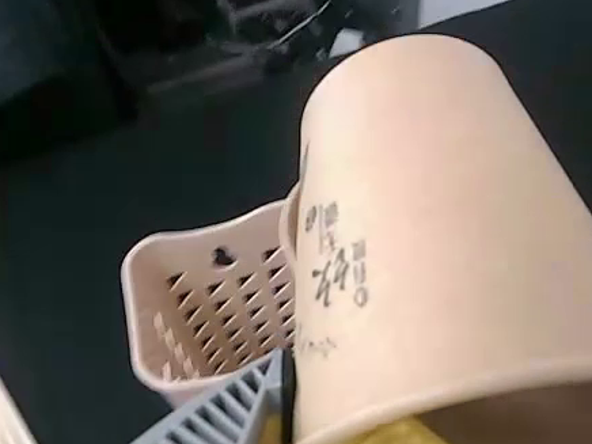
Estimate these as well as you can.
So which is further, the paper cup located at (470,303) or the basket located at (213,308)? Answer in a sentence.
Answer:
The basket is the farther one.
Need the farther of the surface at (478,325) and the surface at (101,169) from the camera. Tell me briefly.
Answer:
The surface at (101,169), by depth.
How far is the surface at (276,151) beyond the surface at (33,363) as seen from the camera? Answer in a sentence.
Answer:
The surface at (276,151) sits 95 millimeters further back.
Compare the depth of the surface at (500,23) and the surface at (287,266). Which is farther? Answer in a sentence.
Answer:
The surface at (500,23) is deeper.
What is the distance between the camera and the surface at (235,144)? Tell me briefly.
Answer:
510 millimeters from the camera.
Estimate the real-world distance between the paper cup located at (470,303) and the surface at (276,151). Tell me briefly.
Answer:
Roughly 418 millimeters.
